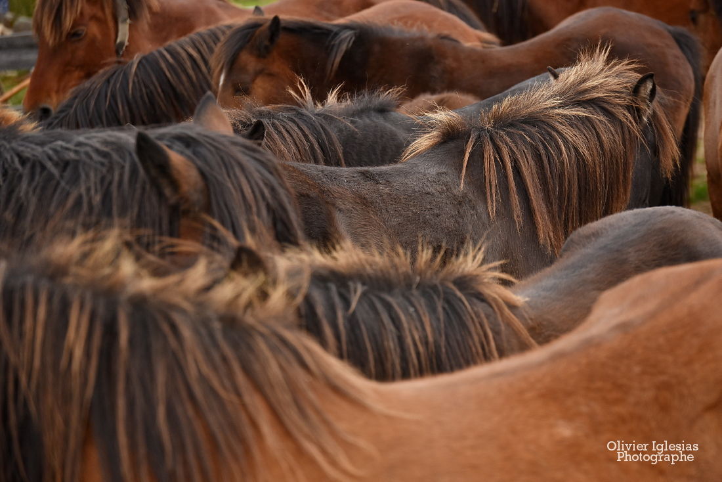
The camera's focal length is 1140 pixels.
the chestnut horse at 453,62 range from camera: 3.89 m
